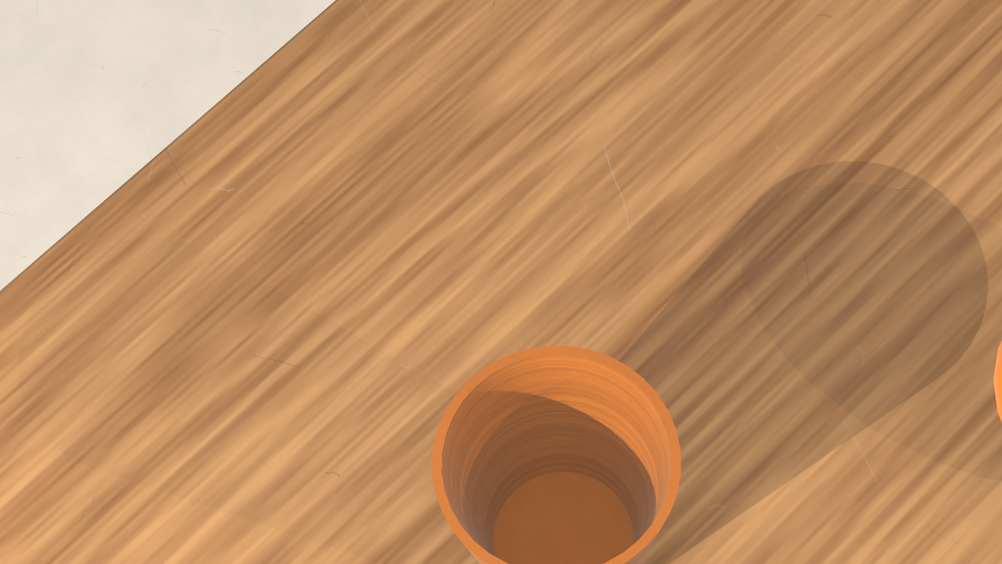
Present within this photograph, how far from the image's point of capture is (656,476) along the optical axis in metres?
0.747

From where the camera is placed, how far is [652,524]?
2.336 ft

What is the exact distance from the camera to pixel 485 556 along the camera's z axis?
2.332ft

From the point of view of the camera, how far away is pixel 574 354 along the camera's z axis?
735mm

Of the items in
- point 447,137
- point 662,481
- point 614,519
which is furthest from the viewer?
point 447,137

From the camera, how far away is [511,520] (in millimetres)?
800

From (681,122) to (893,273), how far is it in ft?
0.314

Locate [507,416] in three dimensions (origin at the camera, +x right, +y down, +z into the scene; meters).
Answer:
(0.002, 0.044, 0.761)

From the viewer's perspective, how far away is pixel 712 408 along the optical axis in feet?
2.679

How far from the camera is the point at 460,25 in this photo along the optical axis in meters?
0.881

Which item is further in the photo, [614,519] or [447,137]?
[447,137]

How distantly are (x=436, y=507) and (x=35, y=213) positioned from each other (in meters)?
0.818

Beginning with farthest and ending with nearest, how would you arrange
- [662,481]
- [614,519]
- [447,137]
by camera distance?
[447,137]
[614,519]
[662,481]

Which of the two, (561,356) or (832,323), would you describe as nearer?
(561,356)

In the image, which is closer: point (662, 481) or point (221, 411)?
point (662, 481)

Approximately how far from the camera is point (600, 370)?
73.7cm

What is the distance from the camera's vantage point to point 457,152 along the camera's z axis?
86.0 centimetres

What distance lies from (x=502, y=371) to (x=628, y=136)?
15.4cm

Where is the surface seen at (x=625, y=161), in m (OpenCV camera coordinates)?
(0.045, -0.044, 0.855)

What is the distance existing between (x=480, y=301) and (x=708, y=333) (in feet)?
0.267

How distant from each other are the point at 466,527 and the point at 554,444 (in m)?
0.061

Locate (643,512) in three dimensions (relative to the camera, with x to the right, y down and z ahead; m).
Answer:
(0.047, 0.076, 0.774)

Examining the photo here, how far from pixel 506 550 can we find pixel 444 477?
79 millimetres
